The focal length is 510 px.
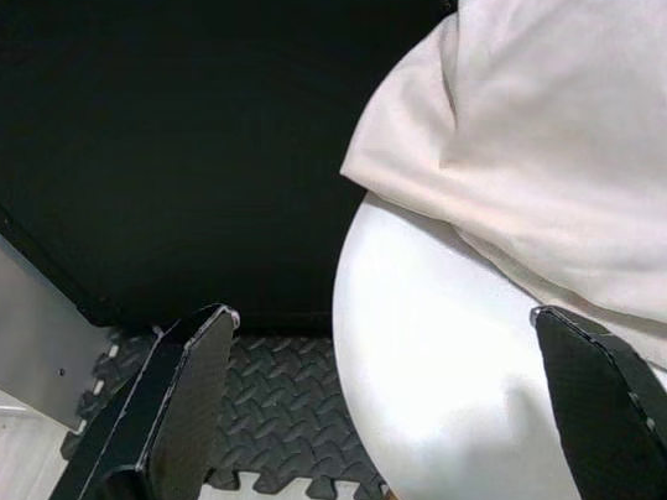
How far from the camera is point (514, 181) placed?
7.74 inches

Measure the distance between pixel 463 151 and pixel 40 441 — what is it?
2.502 ft

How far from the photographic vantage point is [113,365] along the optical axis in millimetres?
758

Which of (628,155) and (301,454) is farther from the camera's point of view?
(301,454)

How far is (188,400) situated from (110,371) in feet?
2.476

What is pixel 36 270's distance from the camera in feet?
1.981

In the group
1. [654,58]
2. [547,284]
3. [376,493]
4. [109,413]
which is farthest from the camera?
[376,493]

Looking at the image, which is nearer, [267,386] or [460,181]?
[460,181]

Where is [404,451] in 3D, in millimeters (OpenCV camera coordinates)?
(26, 75, 186)

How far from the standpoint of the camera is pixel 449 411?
0.185m

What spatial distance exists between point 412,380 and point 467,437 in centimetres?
3.0

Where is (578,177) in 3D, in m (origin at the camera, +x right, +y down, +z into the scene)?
(0.088, -0.026, 0.178)

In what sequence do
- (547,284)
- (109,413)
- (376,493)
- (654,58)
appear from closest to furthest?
(109,413) < (654,58) < (547,284) < (376,493)

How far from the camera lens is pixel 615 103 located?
0.166m

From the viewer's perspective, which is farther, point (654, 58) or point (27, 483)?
point (27, 483)

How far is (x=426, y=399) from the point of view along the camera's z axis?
0.627 feet

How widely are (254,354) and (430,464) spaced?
21.69 inches

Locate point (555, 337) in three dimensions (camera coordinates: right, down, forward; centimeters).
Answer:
(4.6, 1.8, 10.3)

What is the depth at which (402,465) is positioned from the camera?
0.185m

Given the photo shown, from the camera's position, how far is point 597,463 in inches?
3.24

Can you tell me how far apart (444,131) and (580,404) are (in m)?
0.157

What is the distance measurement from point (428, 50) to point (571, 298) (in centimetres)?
13.3

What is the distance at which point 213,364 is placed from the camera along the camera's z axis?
0.097m
